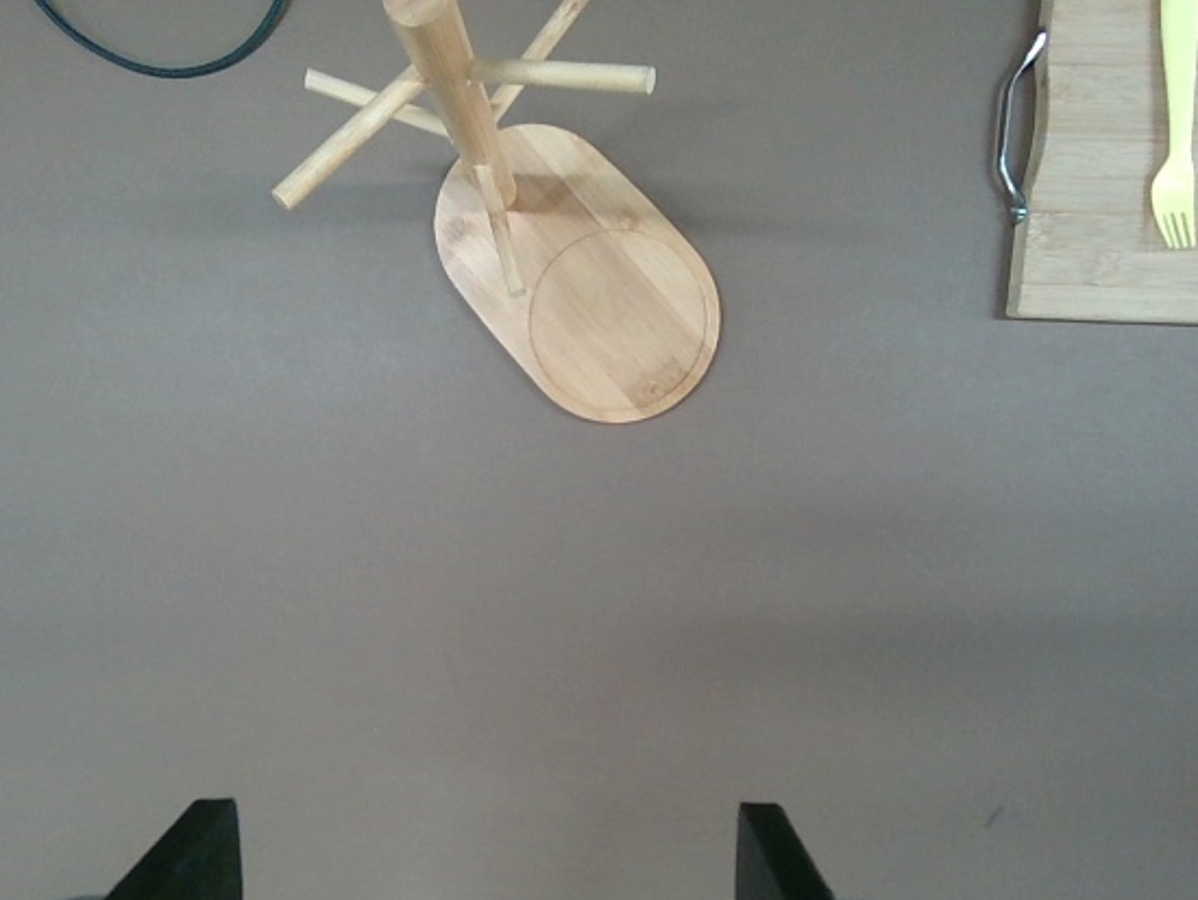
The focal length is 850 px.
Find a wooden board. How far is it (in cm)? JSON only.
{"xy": [613, 327], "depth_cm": 57.1}
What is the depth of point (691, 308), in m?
0.567
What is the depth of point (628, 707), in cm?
61.9
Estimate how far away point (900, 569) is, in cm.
59.5
